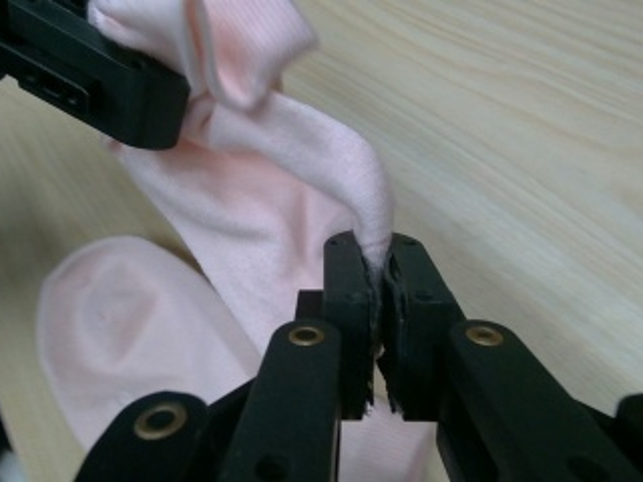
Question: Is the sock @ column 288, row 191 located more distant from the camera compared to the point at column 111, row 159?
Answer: Nope

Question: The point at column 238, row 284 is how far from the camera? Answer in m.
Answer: 0.14 m

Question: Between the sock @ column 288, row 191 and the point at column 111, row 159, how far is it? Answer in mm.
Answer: 164 mm

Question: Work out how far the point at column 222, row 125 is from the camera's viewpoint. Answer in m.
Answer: 0.10 m

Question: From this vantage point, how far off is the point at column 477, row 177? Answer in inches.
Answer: 7 in

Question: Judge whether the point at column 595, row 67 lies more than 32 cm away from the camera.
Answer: Nope

